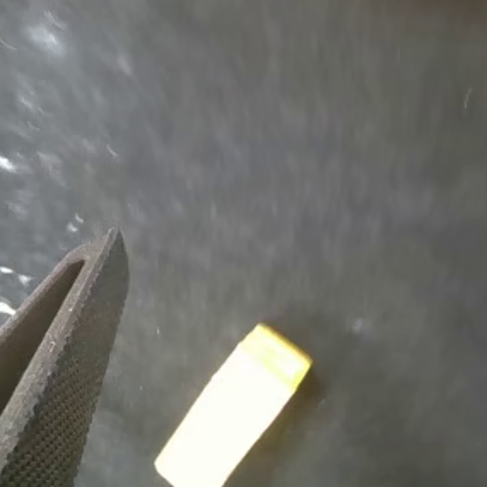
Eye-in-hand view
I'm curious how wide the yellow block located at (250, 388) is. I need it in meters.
~0.027 m
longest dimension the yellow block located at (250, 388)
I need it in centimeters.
~7.3 cm
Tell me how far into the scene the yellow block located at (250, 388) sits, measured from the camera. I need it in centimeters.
~20.7 cm
